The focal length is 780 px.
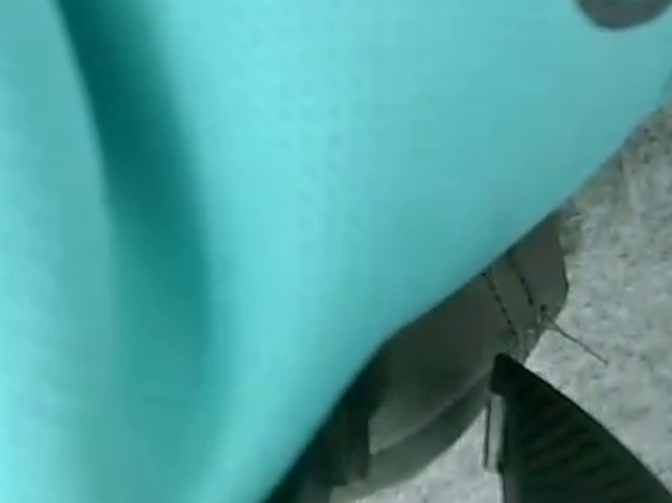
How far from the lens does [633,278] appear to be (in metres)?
0.161

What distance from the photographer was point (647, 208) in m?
0.152

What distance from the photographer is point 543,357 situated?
6.69 inches

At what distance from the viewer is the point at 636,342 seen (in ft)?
0.553

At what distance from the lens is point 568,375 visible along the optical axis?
0.172m

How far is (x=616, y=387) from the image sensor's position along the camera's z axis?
0.572 ft

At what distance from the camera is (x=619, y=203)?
5.97 inches
